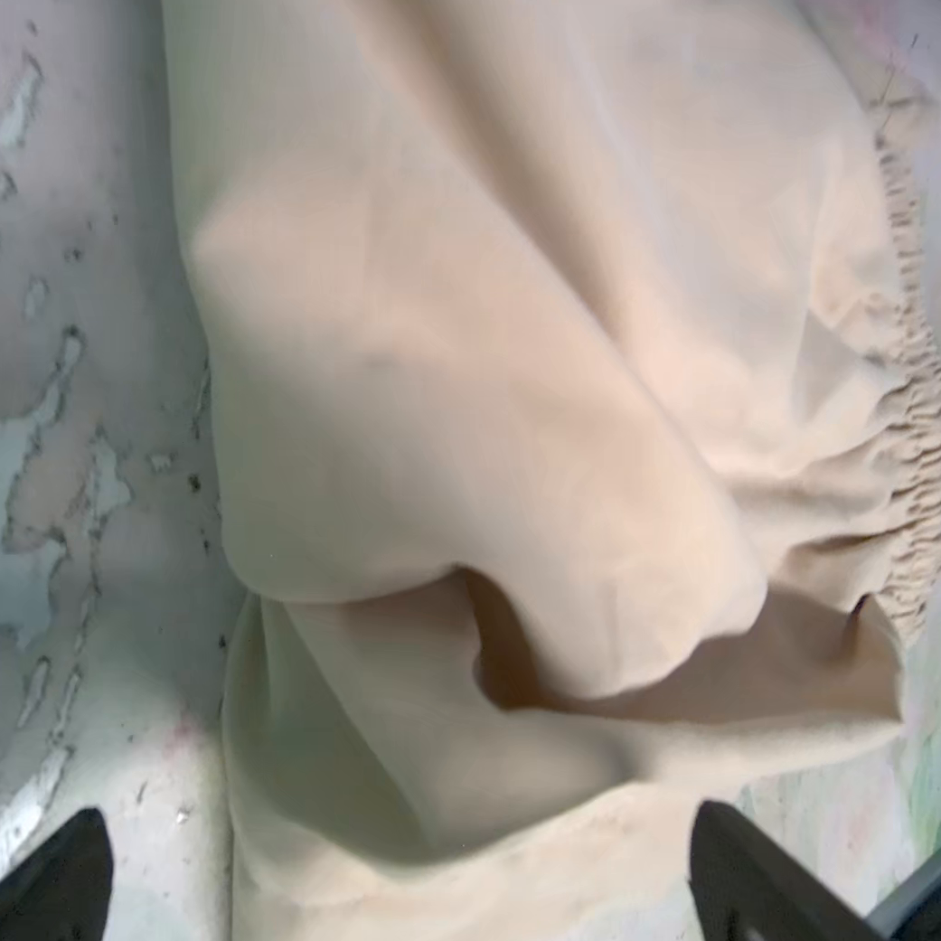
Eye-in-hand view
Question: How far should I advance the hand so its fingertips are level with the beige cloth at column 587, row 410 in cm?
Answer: 3.8cm.

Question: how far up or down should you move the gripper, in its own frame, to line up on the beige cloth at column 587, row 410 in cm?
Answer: Up 5.0cm.

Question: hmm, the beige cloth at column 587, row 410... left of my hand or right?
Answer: Right.

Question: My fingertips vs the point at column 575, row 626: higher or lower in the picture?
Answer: Lower.

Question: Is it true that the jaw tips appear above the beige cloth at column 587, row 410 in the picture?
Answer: No.

